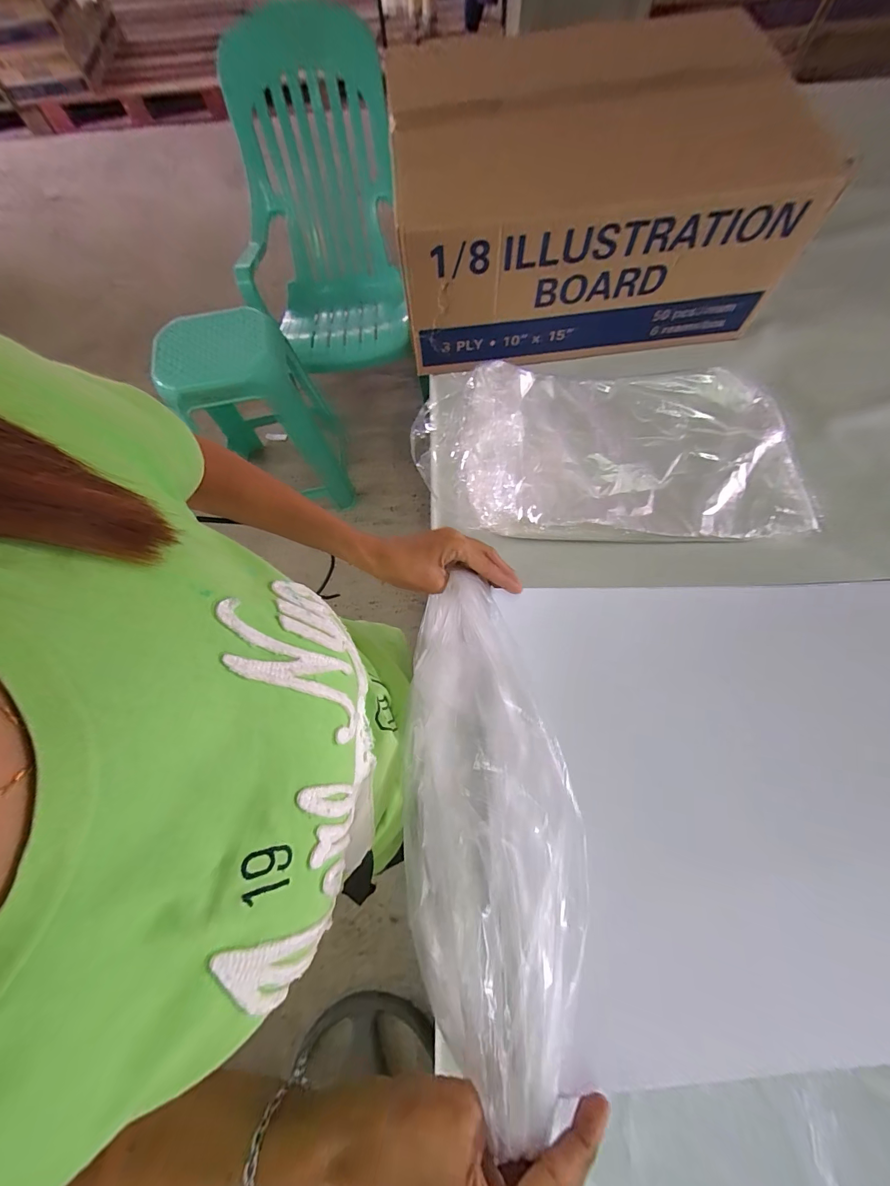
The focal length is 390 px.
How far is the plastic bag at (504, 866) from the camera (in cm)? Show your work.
Edges: (471, 574), (512, 1161)
True size ≈ 46.8 cm
Size in pixels = sqrt((512 - 471)^2 + (1161 - 574)^2) = 588 px
Distance = focal length * true size / size in pixels = 390 * 46.8 / 588 = 31.0 cm
